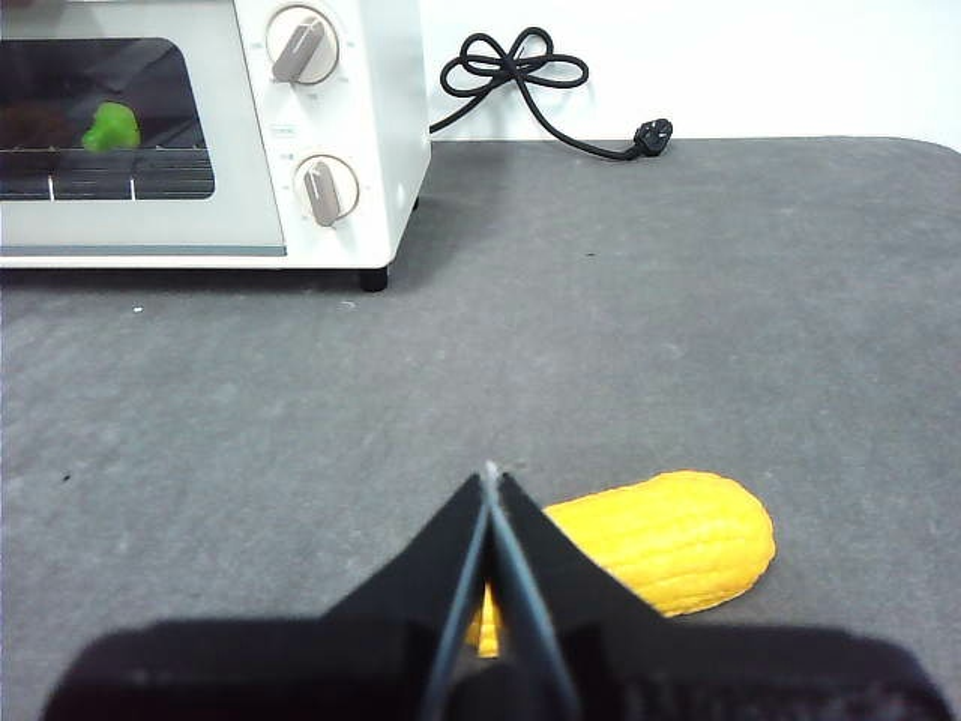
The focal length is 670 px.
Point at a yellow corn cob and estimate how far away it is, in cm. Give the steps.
Pixel: (659, 543)
Edges: (648, 481), (686, 613)
Size in the image = √((686 - 648)² + (613 - 481)²) = 137 px
Real size ≈ 4.6 cm
Depth = focal length × real size / size in the image = 670 × 4.6 / 137 = 22.5 cm
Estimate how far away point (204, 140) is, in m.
0.380
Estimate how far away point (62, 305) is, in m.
0.436
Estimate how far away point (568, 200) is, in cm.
58.5
